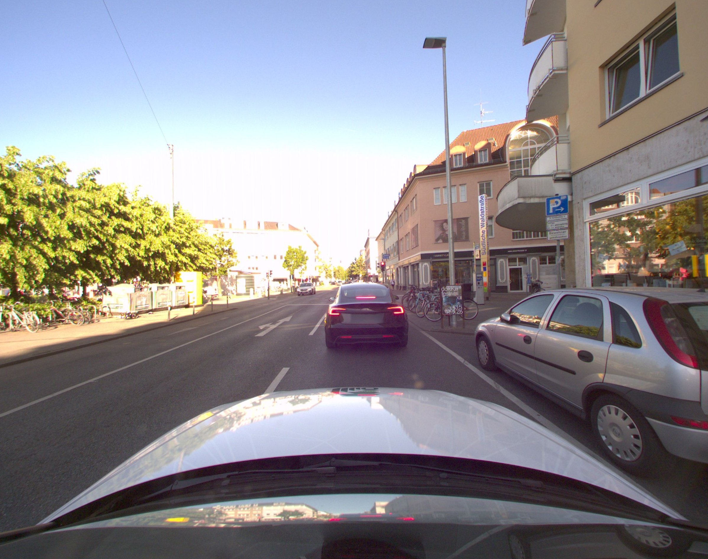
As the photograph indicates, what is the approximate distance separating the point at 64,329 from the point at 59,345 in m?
3.61

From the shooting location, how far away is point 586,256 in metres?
8.25

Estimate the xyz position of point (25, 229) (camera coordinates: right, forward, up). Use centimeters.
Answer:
(-1252, 1081, 188)

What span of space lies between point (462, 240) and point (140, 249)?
2410cm

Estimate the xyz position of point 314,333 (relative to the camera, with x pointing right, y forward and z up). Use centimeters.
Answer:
(-116, 836, -155)

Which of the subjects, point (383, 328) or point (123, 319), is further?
point (123, 319)

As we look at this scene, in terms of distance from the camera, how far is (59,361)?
20.8 feet

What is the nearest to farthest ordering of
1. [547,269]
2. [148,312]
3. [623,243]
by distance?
[623,243] < [148,312] < [547,269]

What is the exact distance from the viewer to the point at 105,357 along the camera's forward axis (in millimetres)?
6517

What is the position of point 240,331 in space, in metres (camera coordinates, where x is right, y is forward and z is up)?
(-3.61, 9.08, -1.63)

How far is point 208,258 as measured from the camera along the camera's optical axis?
21518mm

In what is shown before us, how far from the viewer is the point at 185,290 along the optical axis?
60.5 ft

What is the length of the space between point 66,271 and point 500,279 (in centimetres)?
2849

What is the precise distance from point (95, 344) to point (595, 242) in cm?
1485

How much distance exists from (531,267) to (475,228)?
220 inches

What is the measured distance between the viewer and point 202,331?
388 inches

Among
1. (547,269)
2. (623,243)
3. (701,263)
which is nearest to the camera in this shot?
(701,263)

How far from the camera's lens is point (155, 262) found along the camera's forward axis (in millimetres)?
16842

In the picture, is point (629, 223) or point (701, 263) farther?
point (629, 223)

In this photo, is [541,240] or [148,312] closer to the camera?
[148,312]

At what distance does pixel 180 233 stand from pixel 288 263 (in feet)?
79.1

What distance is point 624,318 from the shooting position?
7.96ft

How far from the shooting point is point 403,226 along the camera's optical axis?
35792 mm
